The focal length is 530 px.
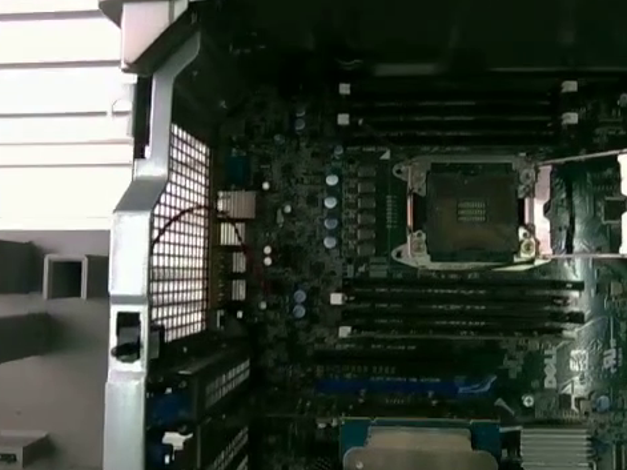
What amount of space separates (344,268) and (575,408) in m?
0.17

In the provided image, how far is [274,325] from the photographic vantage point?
0.35 metres

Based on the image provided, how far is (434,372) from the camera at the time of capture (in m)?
0.33

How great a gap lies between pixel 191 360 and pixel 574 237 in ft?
0.80

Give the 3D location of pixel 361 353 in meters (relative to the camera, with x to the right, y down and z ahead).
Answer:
(0.031, 0.077, 0.338)

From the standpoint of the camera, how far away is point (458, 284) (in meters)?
0.33

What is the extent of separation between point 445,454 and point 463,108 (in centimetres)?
25.8

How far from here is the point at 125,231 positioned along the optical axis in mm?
210

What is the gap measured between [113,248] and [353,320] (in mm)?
171

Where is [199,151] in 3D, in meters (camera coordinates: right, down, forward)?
(-0.066, -0.048, 0.307)

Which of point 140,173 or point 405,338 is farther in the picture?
point 405,338

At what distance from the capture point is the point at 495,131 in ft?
1.10

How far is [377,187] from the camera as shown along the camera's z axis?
344 millimetres

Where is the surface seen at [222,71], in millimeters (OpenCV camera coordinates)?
(-46, -84, 274)

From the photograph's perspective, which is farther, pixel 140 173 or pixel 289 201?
pixel 289 201

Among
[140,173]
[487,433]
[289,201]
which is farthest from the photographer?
[289,201]

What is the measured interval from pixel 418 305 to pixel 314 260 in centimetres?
7.3

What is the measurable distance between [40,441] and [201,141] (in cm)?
24.4

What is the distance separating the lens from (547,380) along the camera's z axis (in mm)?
322

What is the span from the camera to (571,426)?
316 millimetres

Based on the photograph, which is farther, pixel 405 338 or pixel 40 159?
pixel 40 159

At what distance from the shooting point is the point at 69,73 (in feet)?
1.33

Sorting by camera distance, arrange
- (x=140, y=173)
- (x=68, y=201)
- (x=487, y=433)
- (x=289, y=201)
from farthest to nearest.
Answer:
(x=68, y=201) > (x=289, y=201) > (x=140, y=173) > (x=487, y=433)
